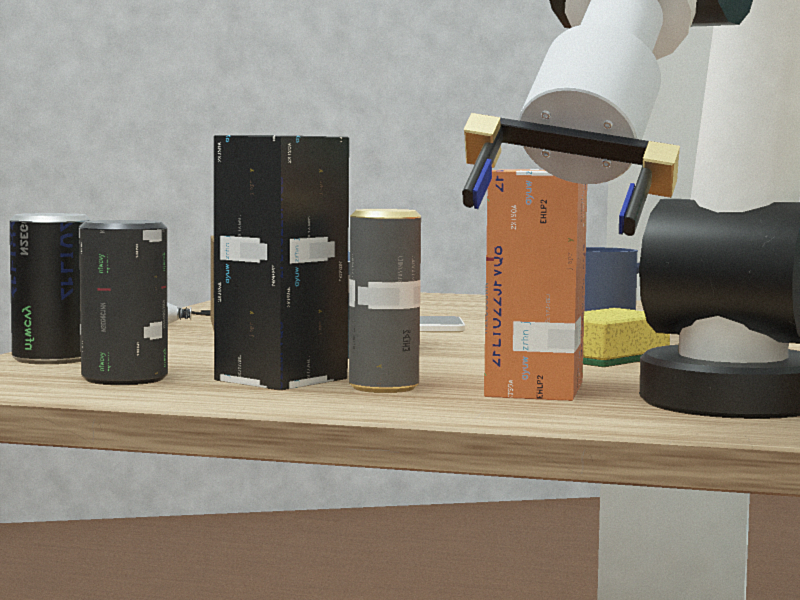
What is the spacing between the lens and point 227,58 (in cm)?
378.2

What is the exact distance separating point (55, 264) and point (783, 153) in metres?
0.579

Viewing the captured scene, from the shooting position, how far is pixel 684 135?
2.277 meters

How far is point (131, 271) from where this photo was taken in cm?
107.7

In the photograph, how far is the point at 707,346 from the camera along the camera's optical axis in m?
1.006

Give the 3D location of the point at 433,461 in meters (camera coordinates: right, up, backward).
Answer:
(0.022, -0.105, -0.938)

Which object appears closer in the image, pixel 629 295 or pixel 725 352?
pixel 725 352

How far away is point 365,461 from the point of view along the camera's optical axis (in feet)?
3.115

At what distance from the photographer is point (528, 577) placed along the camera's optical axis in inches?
131.77

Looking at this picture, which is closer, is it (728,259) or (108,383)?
(728,259)

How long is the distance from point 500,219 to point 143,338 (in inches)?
11.15

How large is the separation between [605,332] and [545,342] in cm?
17.4

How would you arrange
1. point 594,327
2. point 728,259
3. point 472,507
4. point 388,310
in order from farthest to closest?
point 472,507
point 594,327
point 388,310
point 728,259

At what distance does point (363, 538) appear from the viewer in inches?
144.39

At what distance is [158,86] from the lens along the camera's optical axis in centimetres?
375.1

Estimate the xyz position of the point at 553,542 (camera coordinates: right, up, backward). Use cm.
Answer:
(38.8, -61.3, -364.9)

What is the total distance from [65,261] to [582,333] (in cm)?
42.4
